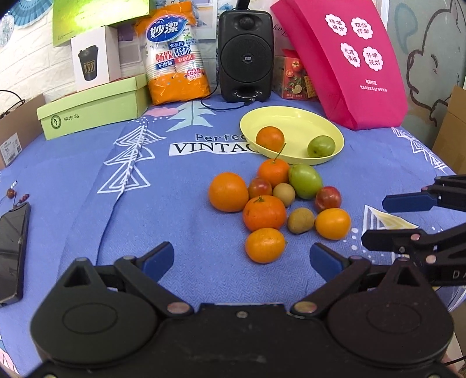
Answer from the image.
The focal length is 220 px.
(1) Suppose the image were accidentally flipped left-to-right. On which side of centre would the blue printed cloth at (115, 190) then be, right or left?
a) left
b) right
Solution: b) right
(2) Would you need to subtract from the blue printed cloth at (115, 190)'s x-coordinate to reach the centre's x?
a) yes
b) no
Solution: b) no
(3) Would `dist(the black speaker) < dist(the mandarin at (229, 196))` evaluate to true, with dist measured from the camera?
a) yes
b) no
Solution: b) no
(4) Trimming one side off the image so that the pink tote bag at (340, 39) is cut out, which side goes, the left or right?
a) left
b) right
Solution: b) right
